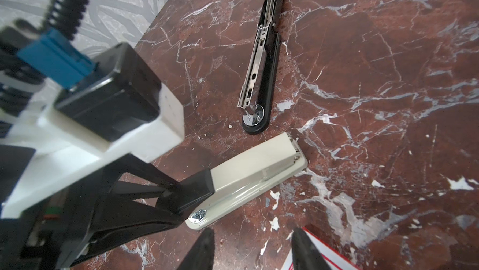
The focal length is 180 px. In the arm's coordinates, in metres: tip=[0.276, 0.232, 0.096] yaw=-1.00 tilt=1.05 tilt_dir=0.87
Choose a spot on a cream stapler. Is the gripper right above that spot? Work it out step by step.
Cream stapler: pixel (256, 171)
Spot straight below the gripper: (293, 238)
Error right in the image ≈ -0.017 m
Error up in the image ≈ 0.049 m
Image right, in the arm's axes = (cos(yaw), sin(yaw)) = (cos(-1.00), sin(-1.00)) = (0.540, -0.841)
Image up, in the arm's axes = (-sin(yaw), cos(yaw)) = (0.841, 0.540)
Move = error right × image right + error up × image up = -0.017 × (0.540, -0.841) + 0.049 × (0.841, 0.540) = (0.032, 0.041) m
Target = tip + move = (0.276, 0.232) + (0.032, 0.041) = (0.308, 0.273) m
Length of the move = √(0.032² + 0.041²) = 0.052 m
Lined up (within 0.02 m)? 0.052 ≥ 0.02, so no
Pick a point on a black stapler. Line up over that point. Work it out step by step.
Black stapler: pixel (264, 62)
Spot straight below the gripper: (293, 238)
Error right in the image ≈ -0.008 m
Error up in the image ≈ 0.191 m
Image right, in the arm's axes = (cos(yaw), sin(yaw)) = (cos(-1.00), sin(-1.00)) = (0.540, -0.841)
Image up, in the arm's axes = (-sin(yaw), cos(yaw)) = (0.841, 0.540)
Move = error right × image right + error up × image up = -0.008 × (0.540, -0.841) + 0.191 × (0.841, 0.540) = (0.156, 0.110) m
Target = tip + move = (0.276, 0.232) + (0.156, 0.110) = (0.432, 0.342) m
Length of the move = √(0.156² + 0.110²) = 0.191 m
Already lined up (within 0.02 m)? 0.191 ≥ 0.02, so no
